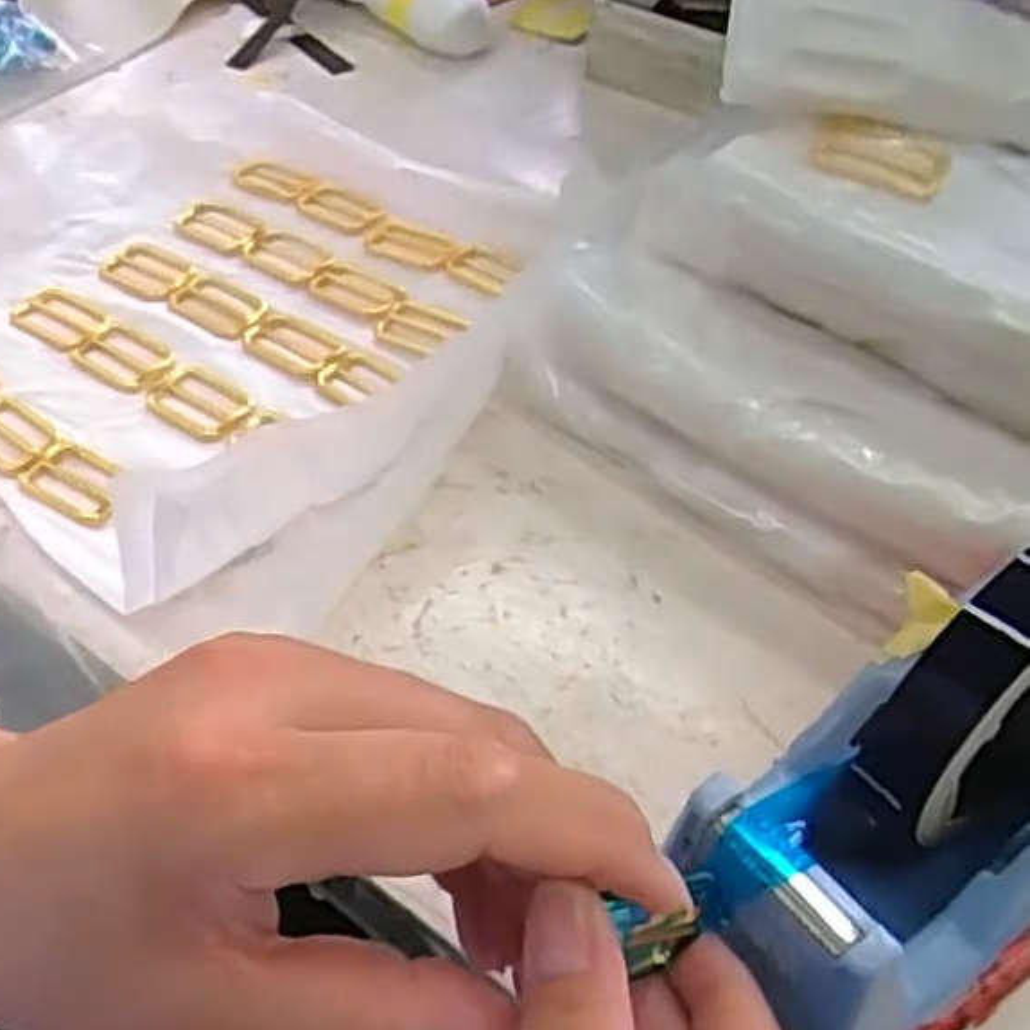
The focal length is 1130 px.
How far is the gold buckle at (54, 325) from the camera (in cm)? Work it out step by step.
Edge pixels: (23, 301), (96, 337)
Actual size ≈ 3.8 cm
Apparent size = sqrt((96 - 23)^2 + (337 - 301)^2) = 81 px
Depth = focal length * actual size / apparent size = 1130 * 3.8 / 81 = 53.0 cm
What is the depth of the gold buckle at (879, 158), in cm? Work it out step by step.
Edge pixels: (810, 133), (947, 176)
Actual size ≈ 5.0 cm
Apparent size = sqrt((947 - 810)^2 + (176 - 133)^2) = 144 px
Depth = focal length * actual size / apparent size = 1130 * 5.0 / 144 = 39.2 cm
